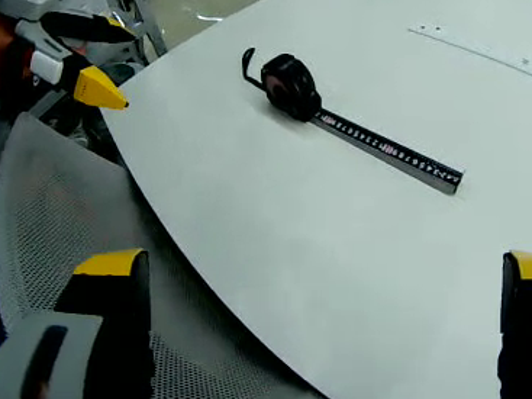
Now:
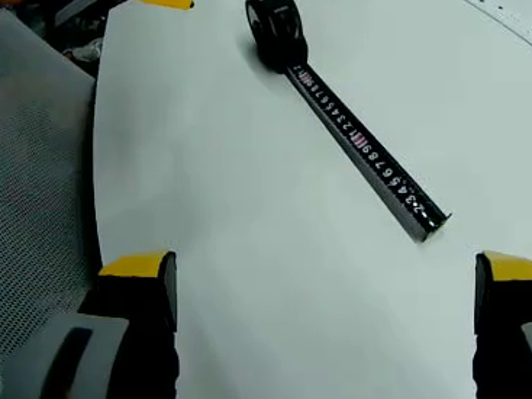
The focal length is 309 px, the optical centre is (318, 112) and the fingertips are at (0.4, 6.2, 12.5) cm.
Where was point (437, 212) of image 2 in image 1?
[455, 172]
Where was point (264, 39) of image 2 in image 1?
[289, 99]
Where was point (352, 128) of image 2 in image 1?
[379, 142]
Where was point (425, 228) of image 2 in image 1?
[454, 184]
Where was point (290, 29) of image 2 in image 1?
[310, 88]
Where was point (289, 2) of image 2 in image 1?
[303, 67]
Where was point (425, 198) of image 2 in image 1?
[444, 167]
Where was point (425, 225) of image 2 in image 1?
[452, 183]
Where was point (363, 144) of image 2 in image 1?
[391, 150]
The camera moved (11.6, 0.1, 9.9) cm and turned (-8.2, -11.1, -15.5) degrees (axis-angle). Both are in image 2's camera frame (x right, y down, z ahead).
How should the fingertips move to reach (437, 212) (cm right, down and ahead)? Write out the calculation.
In image 1: (455, 172)
Lens distortion: too large to triangulate
Estimated depth ≈ 21.1 cm
Right of the camera ≈ 8.9 cm
Down from the camera ≈ 7.5 cm
Offset = (right, down, depth) − fingertips = (8.9, 7.5, 21.1) − (0.4, 6.2, 12.5) = (8.5, 1.3, 8.6) cm
Would the fingertips close on that exact spot? no
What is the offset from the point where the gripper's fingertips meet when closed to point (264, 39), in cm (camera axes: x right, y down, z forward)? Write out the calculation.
In image 1: (289, 99)
Lens distortion: small
Corrected for the turn = (289, 99) rotated by (8.2, 11.1, 15.5) degrees = (359, 55)
Shift in x = 359 − 264 = 95 px
Pixels from centre = 359 − 318 = 41 px
Depth = (focal length × move right − pixels from centre × move ahead) ÷ shift = (309 × 11.6 − 41 × 9.9) ÷ 95 = (3584.4 − 405.9) ÷ 95 = 3178.5 ÷ 95 = 33.5 cm
Right of the camera ≈ -6.0 cm
Down from the camera ≈ -8.0 cm
Offset = (right, down, depth) − fingertips = (-6.0, -8.0, 33.5) − (0.4, 6.2, 12.5) = (-6.4, -14.2, 21.0) cm
Would the fingertips close on that exact spot? no
